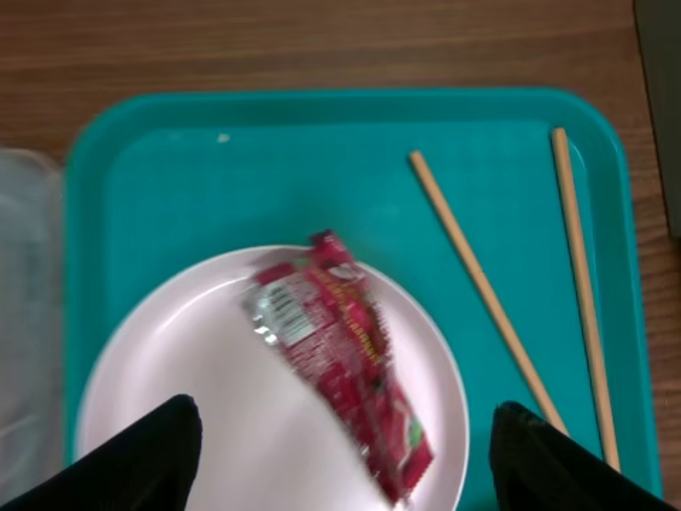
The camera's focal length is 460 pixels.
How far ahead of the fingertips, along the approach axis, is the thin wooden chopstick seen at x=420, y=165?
~17.9 cm
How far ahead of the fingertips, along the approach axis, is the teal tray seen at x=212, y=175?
~16.9 cm
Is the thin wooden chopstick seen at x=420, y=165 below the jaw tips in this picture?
no
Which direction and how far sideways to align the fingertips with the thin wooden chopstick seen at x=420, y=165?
right by 4.0 cm
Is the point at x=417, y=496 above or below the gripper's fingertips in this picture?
below
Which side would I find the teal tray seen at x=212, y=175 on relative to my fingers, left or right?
left
